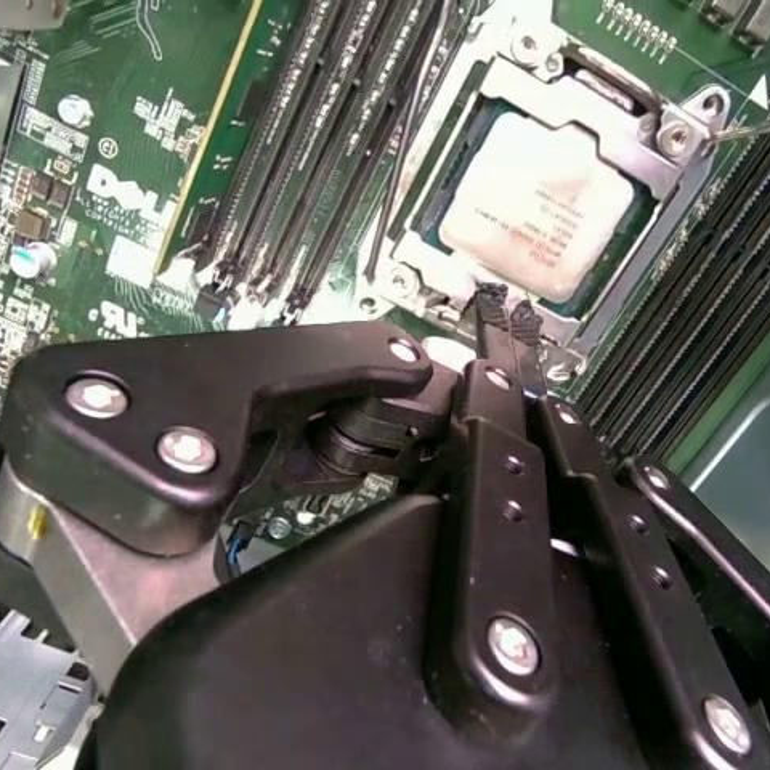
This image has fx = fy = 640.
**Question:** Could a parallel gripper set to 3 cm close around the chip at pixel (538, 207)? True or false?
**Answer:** False

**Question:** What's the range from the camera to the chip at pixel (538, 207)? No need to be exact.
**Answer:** About 7 in

